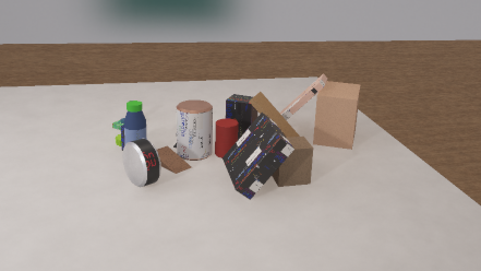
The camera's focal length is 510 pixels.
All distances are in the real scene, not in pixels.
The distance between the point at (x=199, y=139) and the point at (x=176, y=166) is 7.1 centimetres.
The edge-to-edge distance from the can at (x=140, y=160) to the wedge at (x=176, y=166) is 4.8 centimetres.
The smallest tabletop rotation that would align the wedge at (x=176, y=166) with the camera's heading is 46 deg.
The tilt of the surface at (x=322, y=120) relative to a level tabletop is 90 deg.
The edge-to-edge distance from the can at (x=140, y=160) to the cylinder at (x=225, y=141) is 16.2 centimetres.
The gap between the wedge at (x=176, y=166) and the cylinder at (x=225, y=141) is 6.9 centimetres.
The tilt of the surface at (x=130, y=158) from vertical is 0 deg.
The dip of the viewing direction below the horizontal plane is 23 deg.
